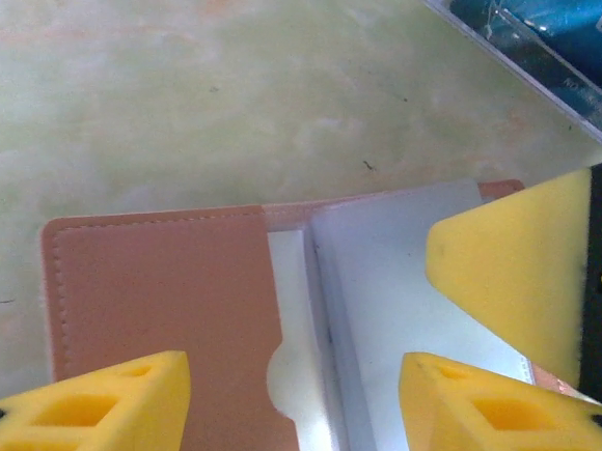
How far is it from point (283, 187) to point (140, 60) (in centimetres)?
6.2

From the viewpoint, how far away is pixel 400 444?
12.3cm

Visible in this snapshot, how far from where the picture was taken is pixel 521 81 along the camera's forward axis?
0.166m

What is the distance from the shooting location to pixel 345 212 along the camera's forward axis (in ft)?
0.442

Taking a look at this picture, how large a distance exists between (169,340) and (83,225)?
39 mm

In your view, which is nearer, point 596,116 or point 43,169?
point 43,169

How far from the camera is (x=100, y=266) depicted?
0.106 meters

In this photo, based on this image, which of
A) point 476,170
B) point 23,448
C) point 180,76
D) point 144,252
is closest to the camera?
point 23,448

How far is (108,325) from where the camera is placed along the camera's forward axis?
105 millimetres

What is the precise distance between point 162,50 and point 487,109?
12.2 centimetres

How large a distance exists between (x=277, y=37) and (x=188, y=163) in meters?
0.055

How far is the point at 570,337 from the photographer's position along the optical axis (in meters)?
0.067

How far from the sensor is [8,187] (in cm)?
11.5

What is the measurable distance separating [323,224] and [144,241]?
0.056m

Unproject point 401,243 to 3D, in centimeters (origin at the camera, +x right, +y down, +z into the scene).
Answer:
(3.2, 0.6, 13.1)

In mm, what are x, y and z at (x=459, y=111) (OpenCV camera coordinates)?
(60, -44, 156)

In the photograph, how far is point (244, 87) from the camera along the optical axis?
136 millimetres

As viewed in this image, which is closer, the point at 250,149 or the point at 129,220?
the point at 129,220

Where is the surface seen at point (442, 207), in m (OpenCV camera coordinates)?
(0.047, -0.006, 0.137)

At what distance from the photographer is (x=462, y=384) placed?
0.246 feet

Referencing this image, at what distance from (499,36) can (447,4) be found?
0.024 m

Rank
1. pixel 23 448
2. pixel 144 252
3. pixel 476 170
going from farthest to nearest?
pixel 476 170, pixel 144 252, pixel 23 448

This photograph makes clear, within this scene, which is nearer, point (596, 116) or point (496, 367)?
point (496, 367)
